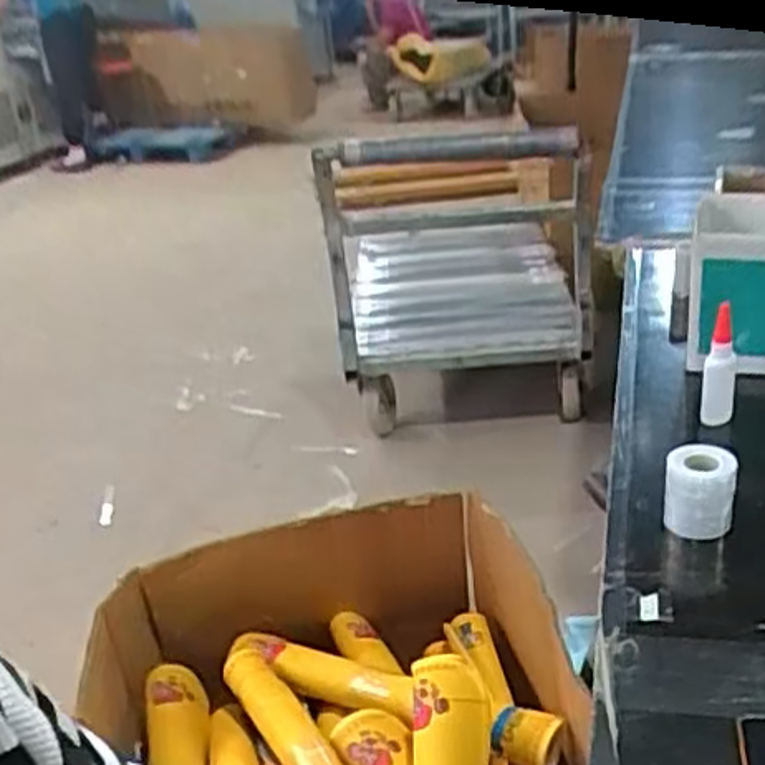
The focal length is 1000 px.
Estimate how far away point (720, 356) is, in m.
0.978
